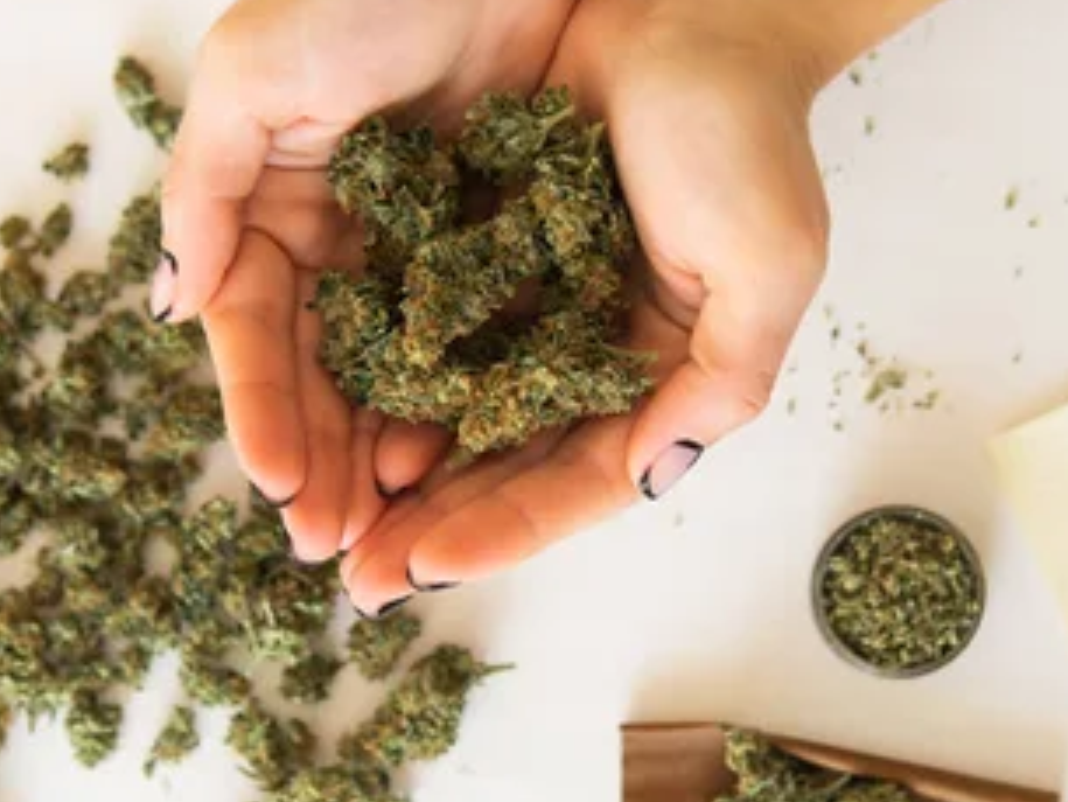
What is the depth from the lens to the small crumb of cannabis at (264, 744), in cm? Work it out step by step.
Edges: (244, 704), (295, 776)
Physical size across the view: about 2.6 cm
Size in the image = sqrt((295 - 244)^2 + (776 - 704)^2) = 88 px
Focal length: about 2070 px
Distance from the camera = focal length * physical size / size in the image = 2070 * 2.6 / 88 = 61.2 cm
